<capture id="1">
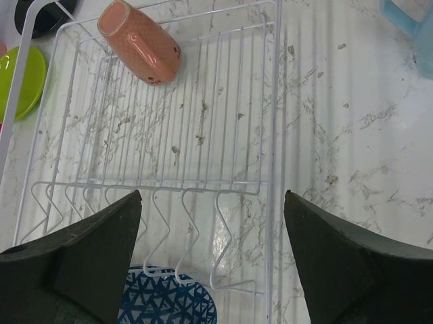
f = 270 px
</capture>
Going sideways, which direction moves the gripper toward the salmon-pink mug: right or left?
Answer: left
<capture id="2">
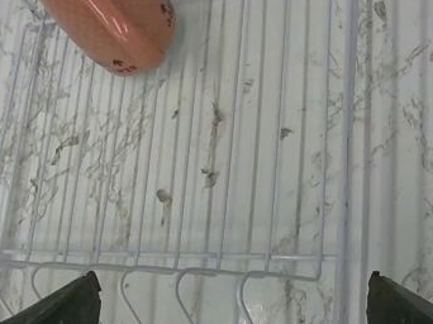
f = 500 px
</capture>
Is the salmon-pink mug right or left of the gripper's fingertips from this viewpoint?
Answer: left
